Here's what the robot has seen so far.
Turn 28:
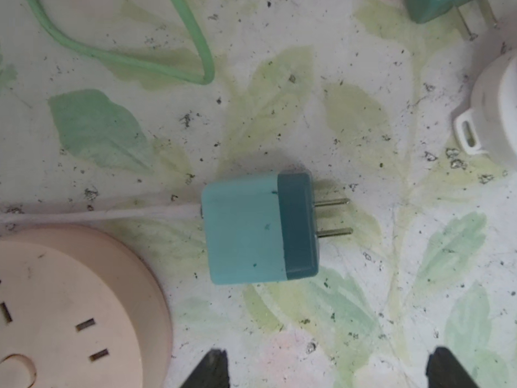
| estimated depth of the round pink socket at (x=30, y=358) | 0.17 meters |
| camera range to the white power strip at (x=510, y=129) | 0.13 meters |
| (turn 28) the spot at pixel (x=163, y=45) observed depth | 0.18 meters |
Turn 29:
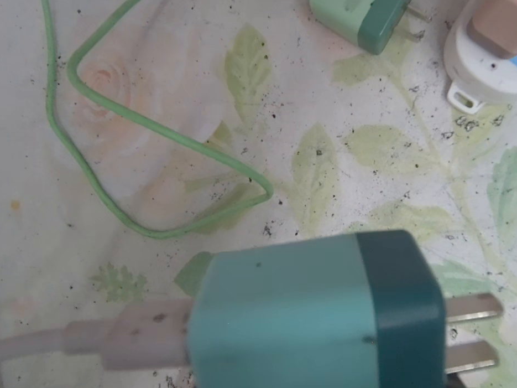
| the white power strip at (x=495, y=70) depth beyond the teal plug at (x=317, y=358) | 0.09 meters |
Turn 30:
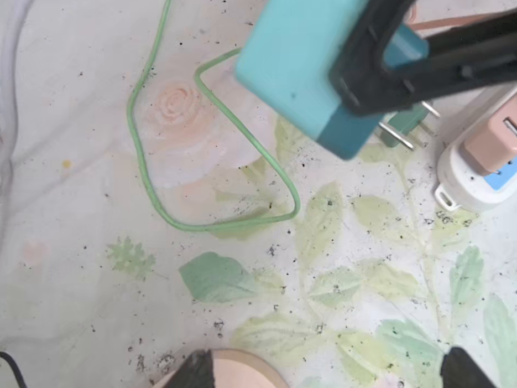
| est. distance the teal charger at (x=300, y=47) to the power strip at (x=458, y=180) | 0.18 meters |
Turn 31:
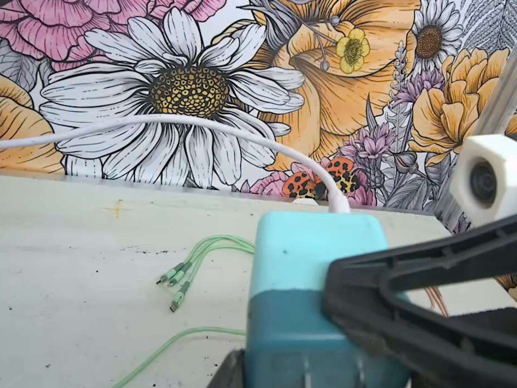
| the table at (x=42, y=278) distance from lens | 0.40 meters |
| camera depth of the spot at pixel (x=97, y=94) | 0.53 meters |
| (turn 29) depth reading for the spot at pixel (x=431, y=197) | 0.20 meters |
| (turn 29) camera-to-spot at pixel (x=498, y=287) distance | 0.19 meters |
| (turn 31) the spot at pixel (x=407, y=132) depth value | 0.66 meters |
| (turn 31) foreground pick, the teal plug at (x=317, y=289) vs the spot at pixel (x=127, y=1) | the teal plug at (x=317, y=289) |
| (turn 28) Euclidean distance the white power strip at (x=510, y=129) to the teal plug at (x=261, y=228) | 0.11 meters |
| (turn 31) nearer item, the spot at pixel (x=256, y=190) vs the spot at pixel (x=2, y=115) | the spot at pixel (x=2, y=115) |
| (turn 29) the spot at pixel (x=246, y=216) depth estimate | 0.23 meters |
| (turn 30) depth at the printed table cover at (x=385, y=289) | 0.25 meters |
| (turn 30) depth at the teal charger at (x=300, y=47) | 0.10 meters |
